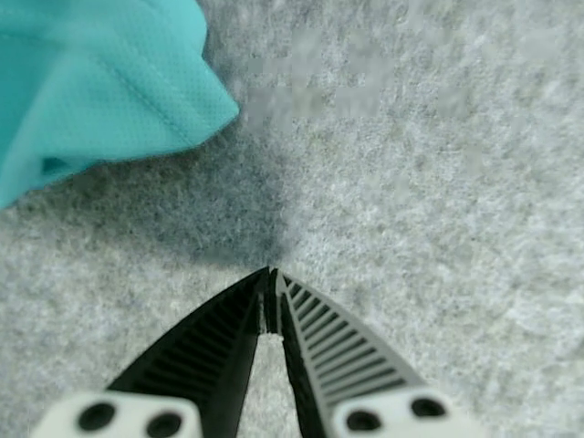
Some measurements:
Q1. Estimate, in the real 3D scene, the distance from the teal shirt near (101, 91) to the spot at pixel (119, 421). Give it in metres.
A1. 0.070

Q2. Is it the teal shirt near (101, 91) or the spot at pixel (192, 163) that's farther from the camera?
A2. spot at pixel (192, 163)

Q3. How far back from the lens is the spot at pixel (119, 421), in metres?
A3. 0.068

